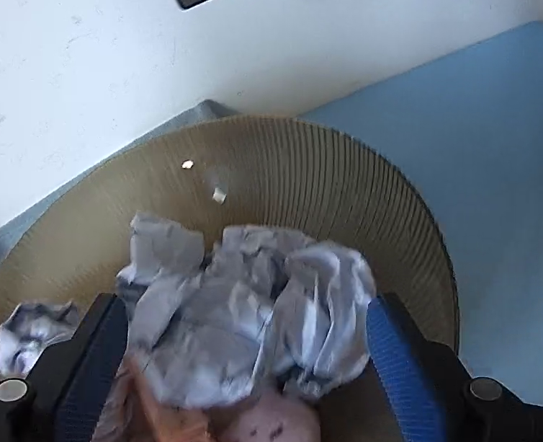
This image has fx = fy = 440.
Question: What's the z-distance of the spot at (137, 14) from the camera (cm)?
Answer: 28.1cm

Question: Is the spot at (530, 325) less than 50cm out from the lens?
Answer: yes

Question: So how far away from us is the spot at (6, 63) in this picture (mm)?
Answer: 276mm

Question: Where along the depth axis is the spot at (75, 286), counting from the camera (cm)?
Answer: 27.8cm

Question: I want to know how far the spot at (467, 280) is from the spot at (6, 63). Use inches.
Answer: 13.6in

